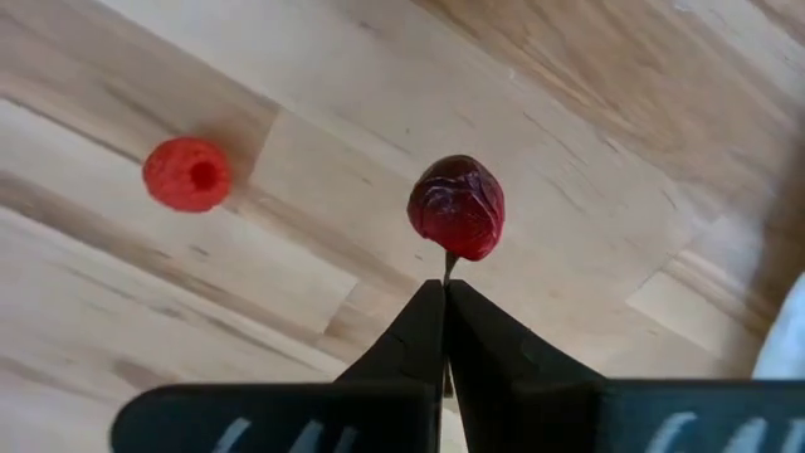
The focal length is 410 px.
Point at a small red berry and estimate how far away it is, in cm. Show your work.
Position in the image: (185, 167)
Edge pixels: (186, 137), (186, 210)
Size in the image = 210 - 137 = 73 px
Actual size: about 2.1 cm
Distance from the camera = focal length * actual size / size in the image = 410 * 2.1 / 73 = 11.8 cm
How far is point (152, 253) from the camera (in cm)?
15.4
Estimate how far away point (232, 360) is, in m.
0.181
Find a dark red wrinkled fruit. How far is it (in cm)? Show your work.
Position in the image: (457, 212)
Edge pixels: (419, 181), (500, 228)
Size in the image = sqrt((500 - 419)^2 + (228 - 181)^2) = 94 px
Actual size: about 2.4 cm
Distance from the camera = focal length * actual size / size in the image = 410 * 2.4 / 94 = 10.5 cm
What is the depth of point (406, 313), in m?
0.084
